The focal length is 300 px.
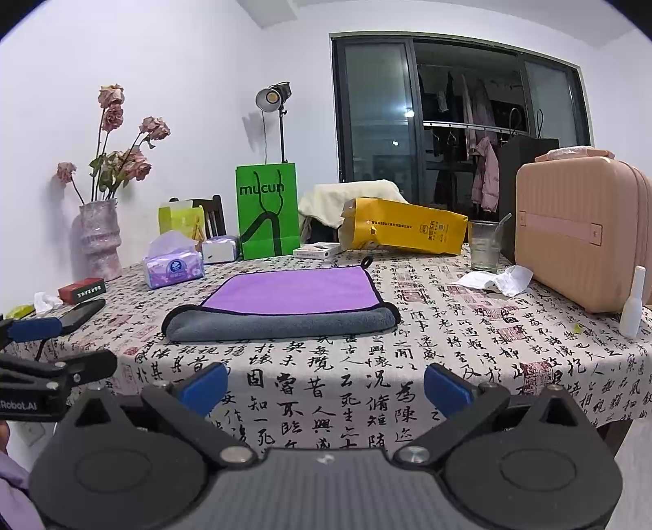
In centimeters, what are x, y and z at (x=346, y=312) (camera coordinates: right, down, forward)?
(2.4, 2.4, 38.4)

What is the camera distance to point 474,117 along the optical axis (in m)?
2.796

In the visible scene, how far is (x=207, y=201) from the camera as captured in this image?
4.667 feet

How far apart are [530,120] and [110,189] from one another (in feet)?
9.489

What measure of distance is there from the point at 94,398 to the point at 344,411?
0.250 m

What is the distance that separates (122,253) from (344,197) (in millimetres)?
1206

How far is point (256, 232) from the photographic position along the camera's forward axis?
33.35 inches

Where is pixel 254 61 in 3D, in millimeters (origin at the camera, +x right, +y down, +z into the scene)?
(-582, -1842, 1840)

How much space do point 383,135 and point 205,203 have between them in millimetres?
1551

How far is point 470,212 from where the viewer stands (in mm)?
3328

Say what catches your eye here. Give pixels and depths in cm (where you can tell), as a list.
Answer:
- small white bottle (634, 304)
- drinking glass (485, 245)
- pink case (579, 228): 33.6 cm

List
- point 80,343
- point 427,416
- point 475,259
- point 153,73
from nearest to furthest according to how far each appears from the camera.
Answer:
point 427,416
point 80,343
point 475,259
point 153,73

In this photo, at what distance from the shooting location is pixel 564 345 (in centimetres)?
27.4

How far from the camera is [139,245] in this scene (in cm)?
100.4

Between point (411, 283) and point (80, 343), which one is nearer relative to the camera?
point (80, 343)

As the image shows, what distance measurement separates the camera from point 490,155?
2.409 m

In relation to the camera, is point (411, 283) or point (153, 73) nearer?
point (411, 283)

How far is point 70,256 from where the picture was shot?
0.669 metres
